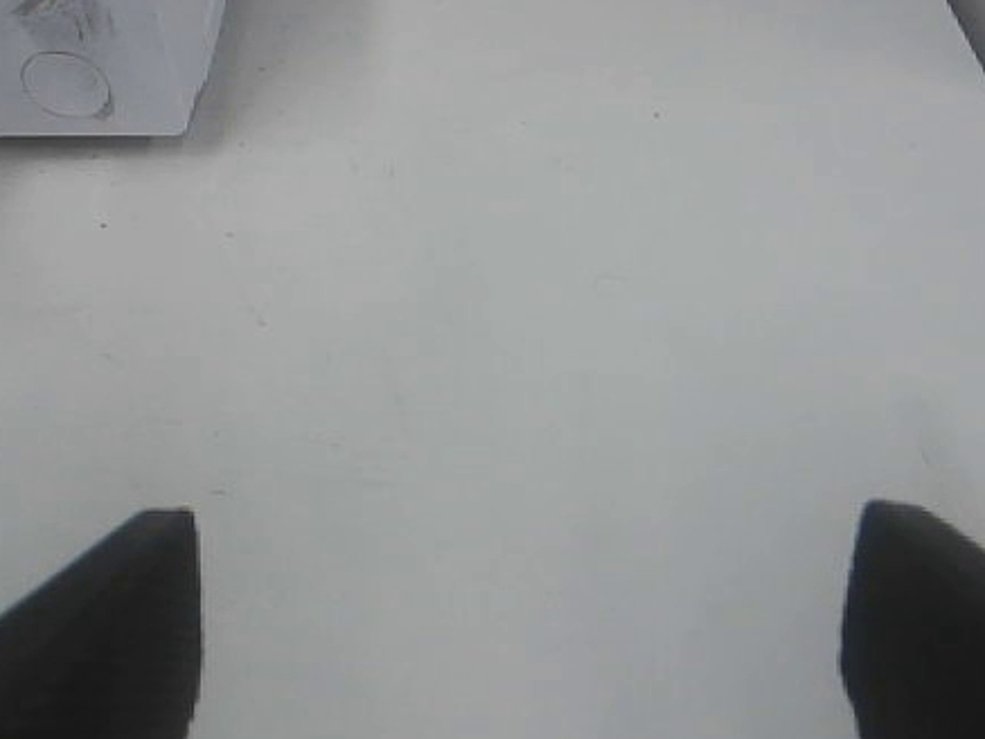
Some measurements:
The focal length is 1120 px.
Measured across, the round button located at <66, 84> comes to 3.5 centimetres.
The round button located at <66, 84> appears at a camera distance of 49.0 centimetres.
